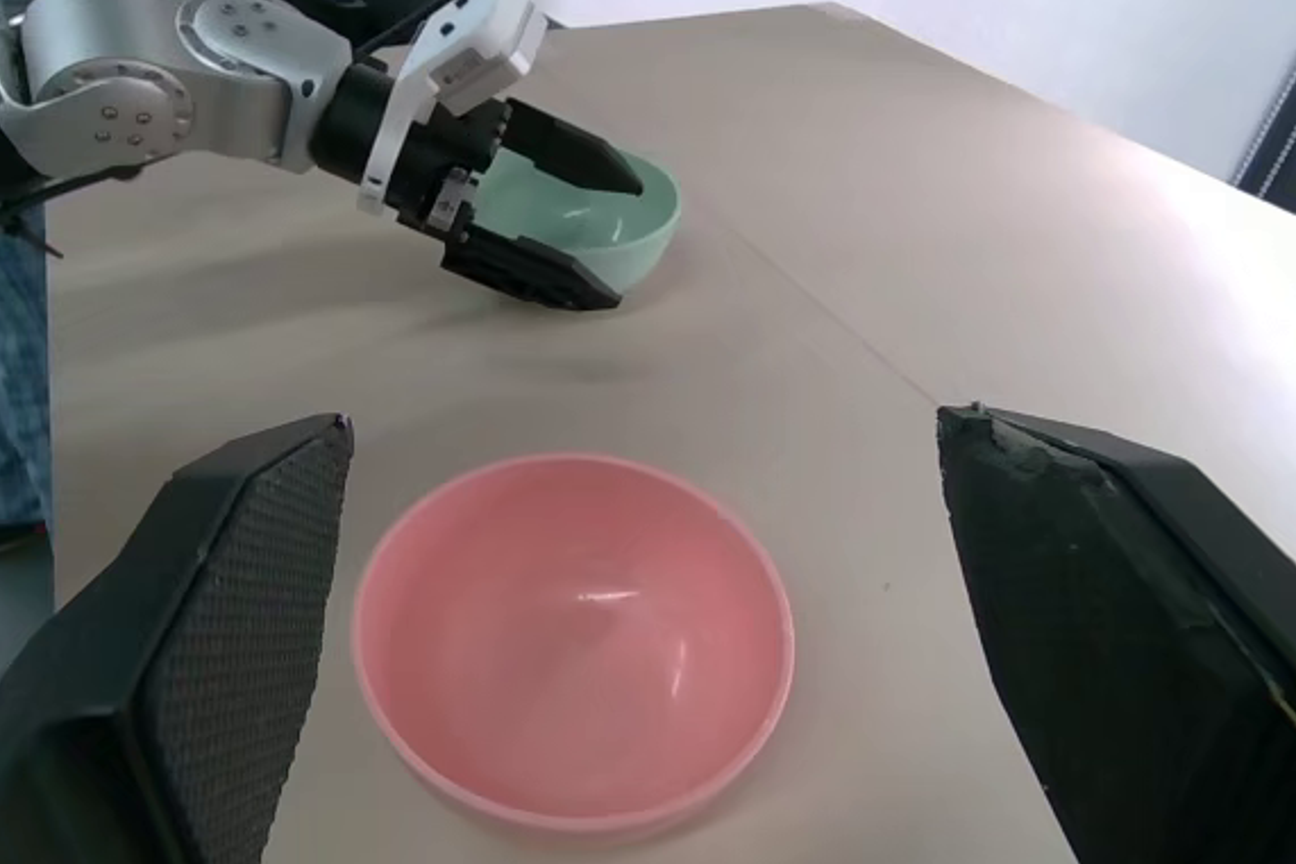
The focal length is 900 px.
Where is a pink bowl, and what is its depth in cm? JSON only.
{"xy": [573, 640], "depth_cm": 31.5}
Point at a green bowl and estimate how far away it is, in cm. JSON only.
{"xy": [616, 223], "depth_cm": 50.4}
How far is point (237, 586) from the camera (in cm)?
7.1
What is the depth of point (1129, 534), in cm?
6.9
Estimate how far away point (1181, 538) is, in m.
0.066
